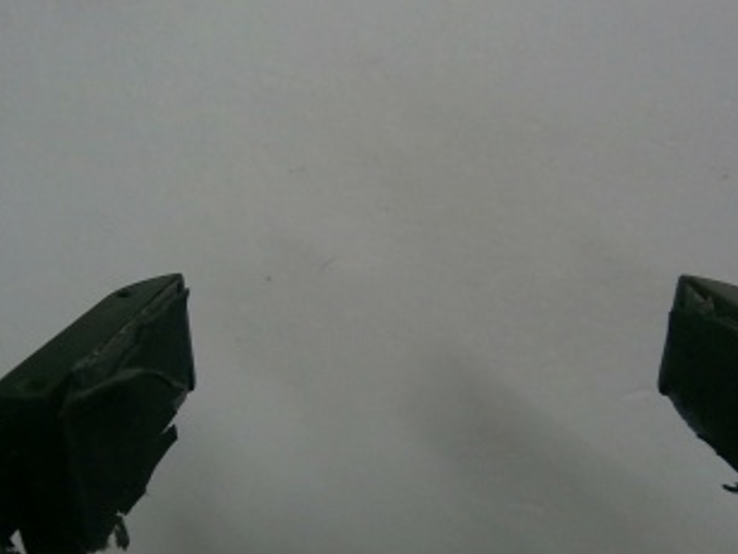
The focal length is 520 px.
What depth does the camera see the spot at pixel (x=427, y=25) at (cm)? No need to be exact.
Approximately 21 cm.
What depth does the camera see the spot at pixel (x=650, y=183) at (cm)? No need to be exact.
Approximately 17 cm.
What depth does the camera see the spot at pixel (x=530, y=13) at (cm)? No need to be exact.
Approximately 20 cm.
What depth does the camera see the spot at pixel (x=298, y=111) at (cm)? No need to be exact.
Approximately 19 cm.
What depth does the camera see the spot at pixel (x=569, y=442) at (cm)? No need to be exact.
Approximately 14 cm.
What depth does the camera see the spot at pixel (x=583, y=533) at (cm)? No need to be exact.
Approximately 13 cm.
